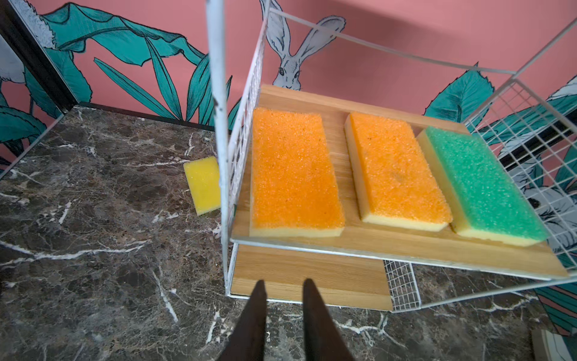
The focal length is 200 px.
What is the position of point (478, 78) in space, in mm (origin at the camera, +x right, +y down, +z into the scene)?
(425, -196, 440)

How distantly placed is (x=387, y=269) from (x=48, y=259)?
59.7 cm

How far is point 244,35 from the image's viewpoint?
1.303 feet

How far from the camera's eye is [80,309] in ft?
0.96

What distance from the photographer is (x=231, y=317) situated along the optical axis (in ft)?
1.06

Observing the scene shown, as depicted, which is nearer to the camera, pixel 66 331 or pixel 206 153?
pixel 66 331

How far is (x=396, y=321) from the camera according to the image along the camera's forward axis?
0.37m

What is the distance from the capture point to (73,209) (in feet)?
1.20

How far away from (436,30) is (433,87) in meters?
0.12

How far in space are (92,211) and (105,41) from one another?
0.32 meters

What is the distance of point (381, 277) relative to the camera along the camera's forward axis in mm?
392

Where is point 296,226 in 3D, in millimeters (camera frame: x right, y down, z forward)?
(9, 34, 143)

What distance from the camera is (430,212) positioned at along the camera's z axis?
16.1 cm

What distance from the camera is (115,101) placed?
0.52m

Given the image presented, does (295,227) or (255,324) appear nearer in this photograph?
(255,324)

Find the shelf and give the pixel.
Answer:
(224, 174)

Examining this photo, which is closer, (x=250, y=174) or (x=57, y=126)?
(x=250, y=174)

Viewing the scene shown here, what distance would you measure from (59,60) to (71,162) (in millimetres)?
225
